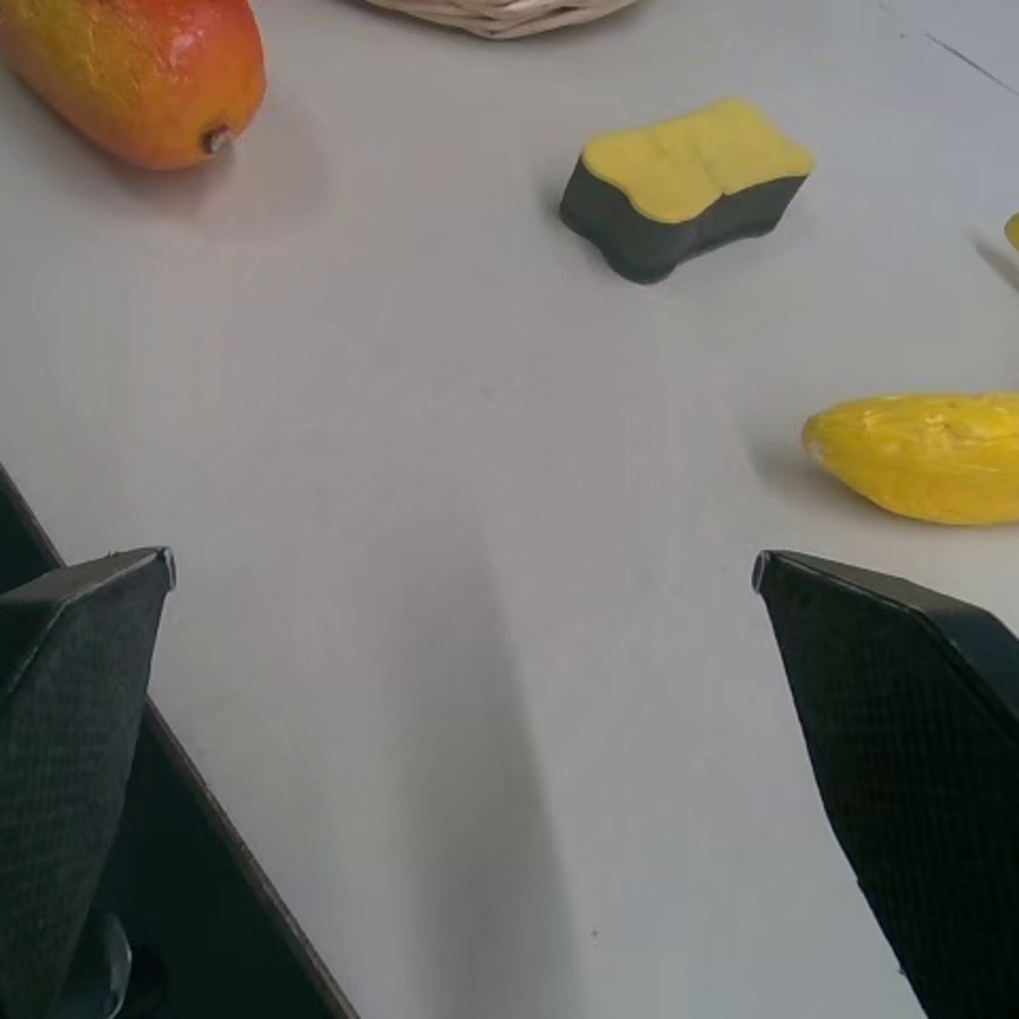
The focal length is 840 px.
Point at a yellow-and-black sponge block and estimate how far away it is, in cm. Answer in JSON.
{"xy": [663, 192], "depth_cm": 22.7}
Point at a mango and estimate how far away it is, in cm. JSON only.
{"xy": [158, 79], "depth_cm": 18.7}
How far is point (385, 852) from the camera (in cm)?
14.4
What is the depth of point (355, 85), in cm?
27.1
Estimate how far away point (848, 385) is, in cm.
23.1
